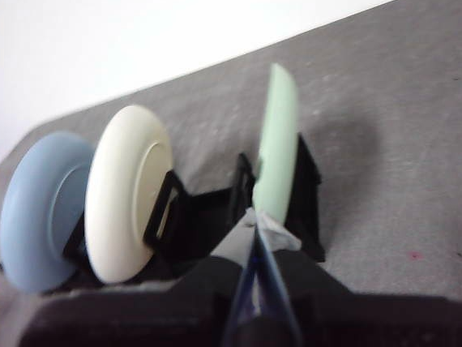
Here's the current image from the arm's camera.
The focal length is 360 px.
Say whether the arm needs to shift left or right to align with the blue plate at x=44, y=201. I'd say left.
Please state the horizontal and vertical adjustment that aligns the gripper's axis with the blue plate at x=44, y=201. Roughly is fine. You'd move 0.23 meters to the left and 0.12 meters down.
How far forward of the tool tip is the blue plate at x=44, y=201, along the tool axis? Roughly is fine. Estimated 0.23 meters.
